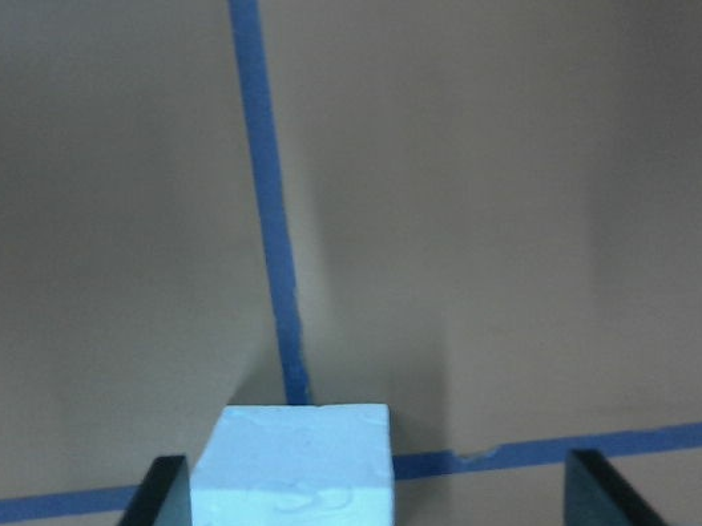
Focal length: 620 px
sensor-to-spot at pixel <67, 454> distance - 238 mm.
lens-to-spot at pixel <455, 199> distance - 215 mm.
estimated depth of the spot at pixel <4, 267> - 224 mm.
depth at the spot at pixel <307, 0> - 204 mm.
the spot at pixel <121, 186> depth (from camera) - 217 mm.
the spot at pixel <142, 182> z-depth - 217 mm.
